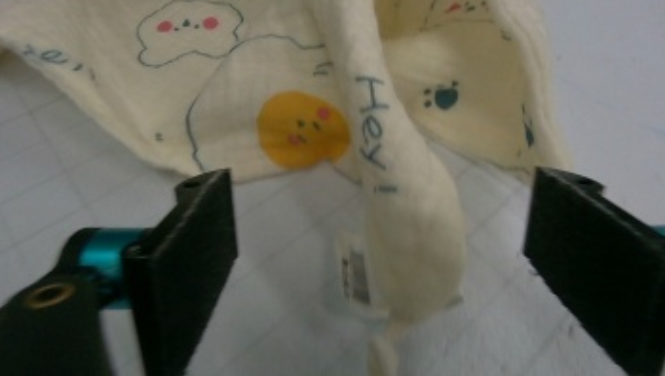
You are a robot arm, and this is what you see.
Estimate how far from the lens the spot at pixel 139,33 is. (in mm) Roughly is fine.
193 millimeters
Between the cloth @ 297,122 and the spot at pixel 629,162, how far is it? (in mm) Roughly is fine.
138 millimeters
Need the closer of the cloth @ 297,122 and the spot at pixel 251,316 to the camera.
the spot at pixel 251,316
